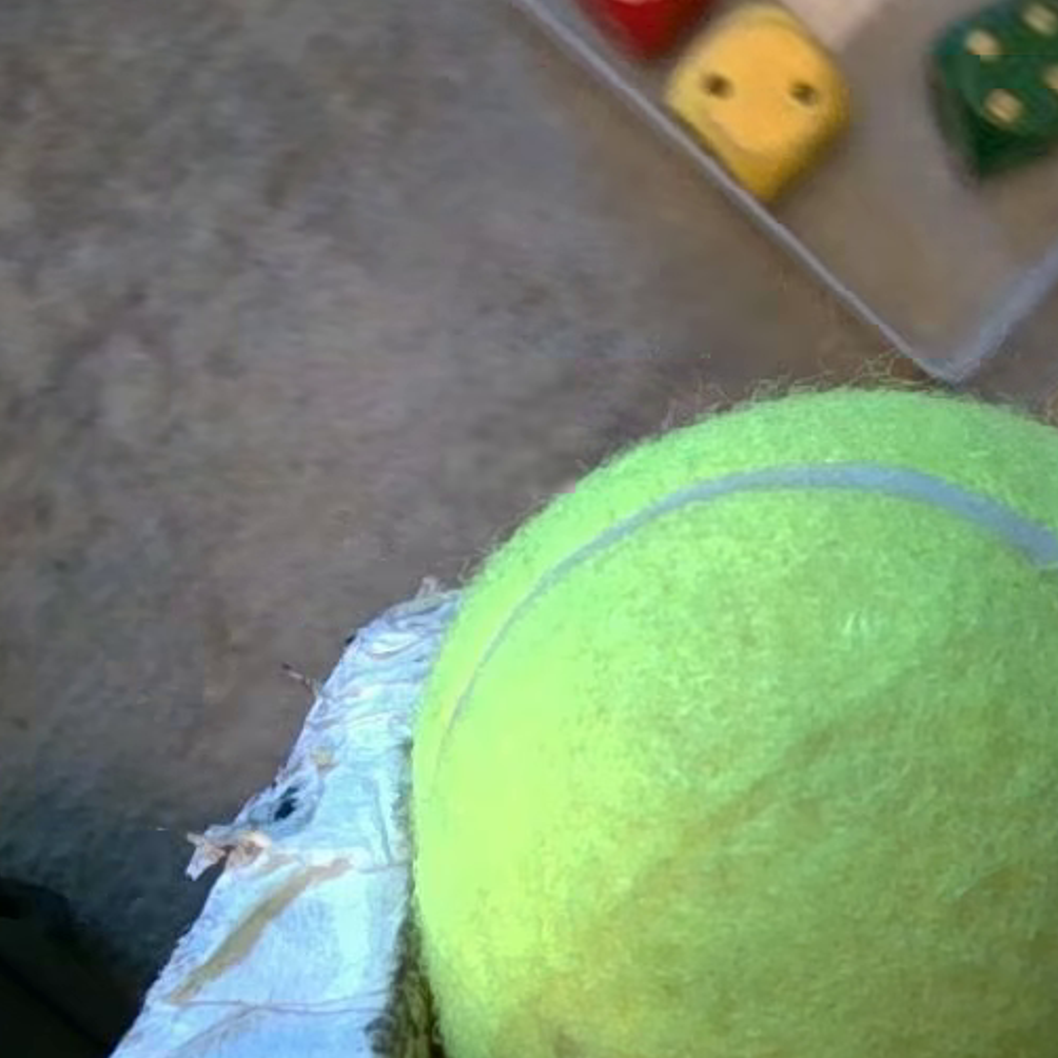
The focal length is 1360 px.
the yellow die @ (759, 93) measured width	0.057 metres
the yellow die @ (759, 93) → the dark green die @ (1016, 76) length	0.089 metres
